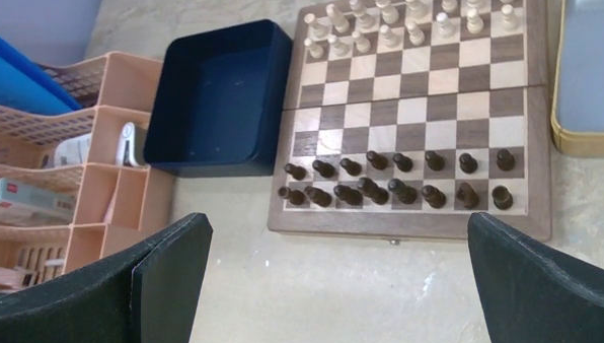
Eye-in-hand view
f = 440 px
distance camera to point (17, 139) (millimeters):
740
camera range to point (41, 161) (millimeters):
782
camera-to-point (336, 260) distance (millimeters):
469
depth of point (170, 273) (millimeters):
118
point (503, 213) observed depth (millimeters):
373
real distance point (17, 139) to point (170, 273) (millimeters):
752
